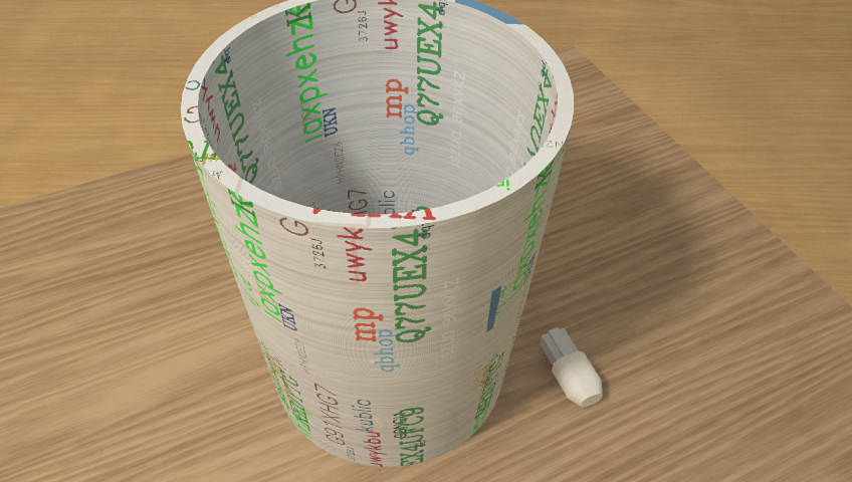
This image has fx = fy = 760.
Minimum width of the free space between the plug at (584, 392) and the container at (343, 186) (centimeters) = 1.7 cm
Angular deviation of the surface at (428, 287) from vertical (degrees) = 3°
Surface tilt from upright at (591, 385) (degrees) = 69°
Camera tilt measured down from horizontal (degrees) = 48°
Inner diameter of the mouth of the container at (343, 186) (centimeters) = 10.9 cm
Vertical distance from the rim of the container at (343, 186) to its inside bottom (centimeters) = 14.7 cm
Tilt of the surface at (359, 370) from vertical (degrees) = 3°
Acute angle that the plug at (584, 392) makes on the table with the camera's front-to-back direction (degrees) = 23°
